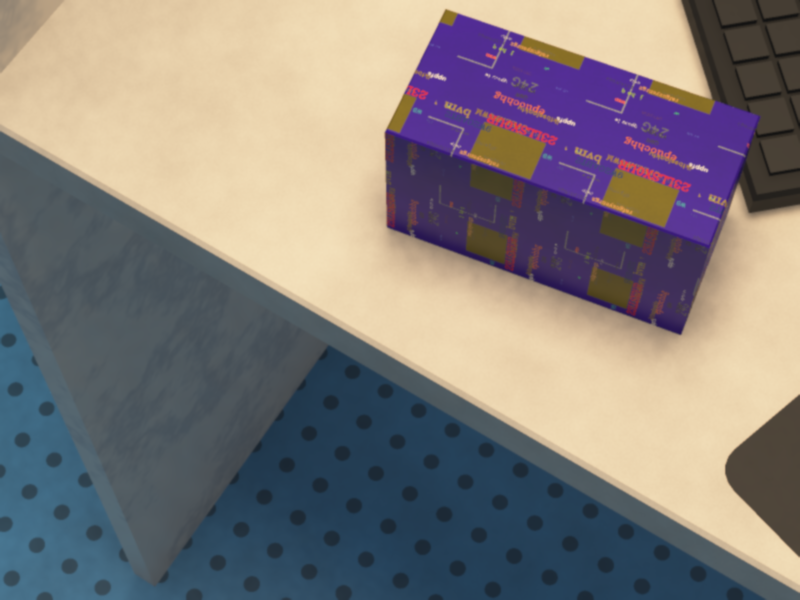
**Question:** Tell me the distance from the viewpoint to the box near x=563, y=169. Report lengths in m. Reply in plain English.
**Answer:** The distance between the lens and the box near x=563, y=169 is 0.672 m.

**Question:** Please give distance of the box near x=563, y=169 from the spot at x=313, y=462. Report lengths in m. Reply in plain English.
**Answer:** The box near x=563, y=169 and the spot at x=313, y=462 are 0.793 m apart.

**Question:** Taking depth into account, what's the distance between the spot at x=615, y=255 and the spot at x=706, y=209 in m? Reply in plain English.
**Answer:** Taking depth into account, the spot at x=615, y=255 and the spot at x=706, y=209 are 0.044 m apart.

**Question:** Compared with the spot at x=422, y=525, is the spot at x=418, y=151 farther from the camera? Answer yes or no.
**Answer:** No.

**Question:** What is the depth value of the spot at x=499, y=11 in m? Reply in plain English.
**Answer:** The depth of the spot at x=499, y=11 is 0.799 m.

**Question:** Is the spot at x=615, y=255 nearer to the point the photo was taken from than the spot at x=124, y=417? Answer yes or no.
**Answer:** Yes.

